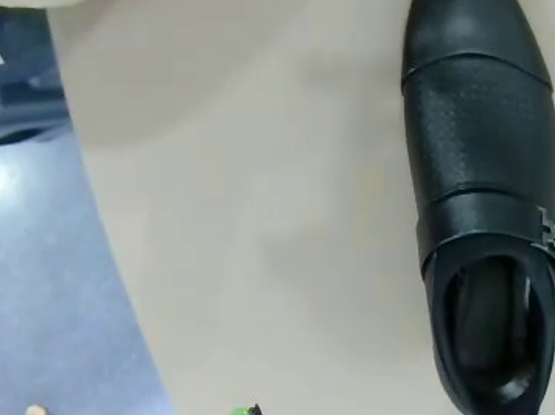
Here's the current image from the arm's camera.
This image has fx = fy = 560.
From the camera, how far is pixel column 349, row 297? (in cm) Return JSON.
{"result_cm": 37.3}
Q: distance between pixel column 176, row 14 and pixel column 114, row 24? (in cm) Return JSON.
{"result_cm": 4.7}
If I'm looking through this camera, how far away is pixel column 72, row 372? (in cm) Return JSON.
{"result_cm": 161.5}
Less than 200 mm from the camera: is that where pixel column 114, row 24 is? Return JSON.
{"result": false}
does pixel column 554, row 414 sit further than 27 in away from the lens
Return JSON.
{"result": false}
